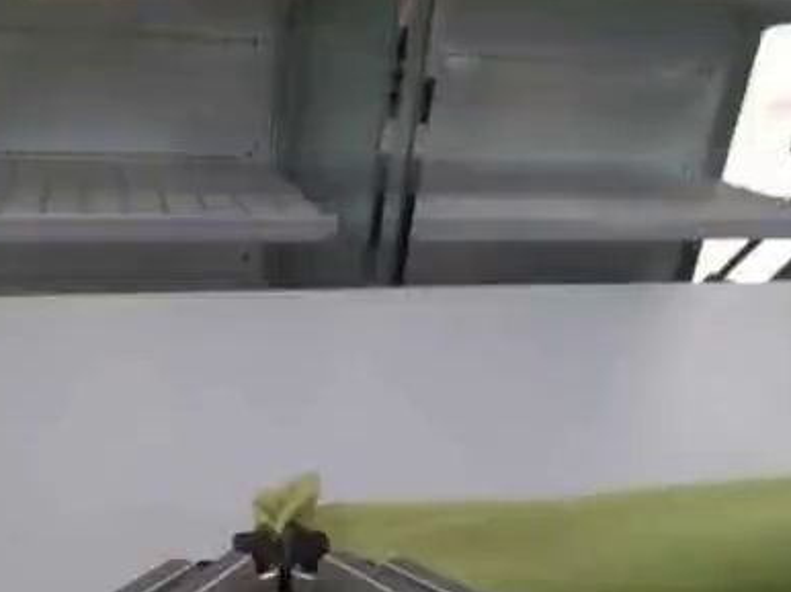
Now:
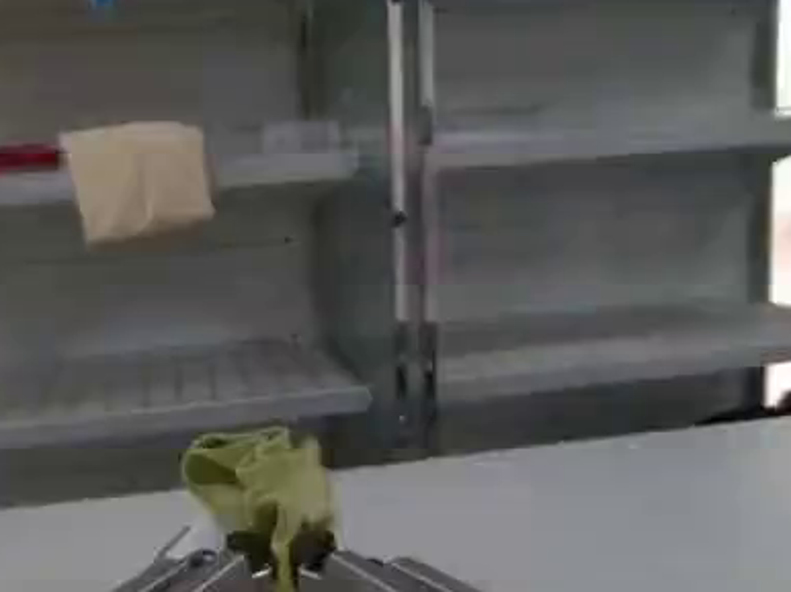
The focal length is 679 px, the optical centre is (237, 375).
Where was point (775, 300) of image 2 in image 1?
[726, 177]
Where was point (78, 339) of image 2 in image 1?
[3, 128]
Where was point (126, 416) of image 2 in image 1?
[63, 219]
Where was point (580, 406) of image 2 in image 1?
[524, 266]
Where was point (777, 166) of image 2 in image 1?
[765, 34]
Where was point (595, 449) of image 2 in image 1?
[605, 296]
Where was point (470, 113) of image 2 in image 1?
out of view
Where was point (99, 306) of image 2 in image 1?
[29, 90]
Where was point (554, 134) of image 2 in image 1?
out of view
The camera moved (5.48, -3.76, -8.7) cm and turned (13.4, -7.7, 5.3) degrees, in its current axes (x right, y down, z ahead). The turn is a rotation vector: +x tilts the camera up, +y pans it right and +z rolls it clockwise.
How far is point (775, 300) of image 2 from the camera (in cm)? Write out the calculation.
Match in image 1: (726, 177)
Lens distortion: small
Corrected for the turn = (726, 177) rotated by (-13.4, 7.7, -5.3) degrees = (835, 278)
Parallax in x = 835 - 775 = 60 px
Pixels from centre = 835 - 237 = 598 px
Depth = (focal length × move right - pixels from centre × move ahead) / parallax = (679 × 5.48 - 598 × (-8.7)) / 60 = (3720.92 - (-5202.6)) / 60 = 8923.52 / 60 = 148.7 cm
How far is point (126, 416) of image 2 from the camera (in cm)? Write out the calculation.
Match in image 1: (63, 219)
Lens distortion: small
Corrected for the turn = (63, 219) rotated by (-13.4, 7.7, -5.3) degrees = (155, 394)
Parallax in x = 155 - 126 = 29 px
Pixels from centre = 155 - 237 = -82 px
Depth = (focal length × move right - pixels from centre × move ahead) / parallax = (679 × 5.48 - (-82) × (-8.7)) / 29 = (3720.92 - 713.4) / 29 = 3007.52 / 29 = 103.7 cm
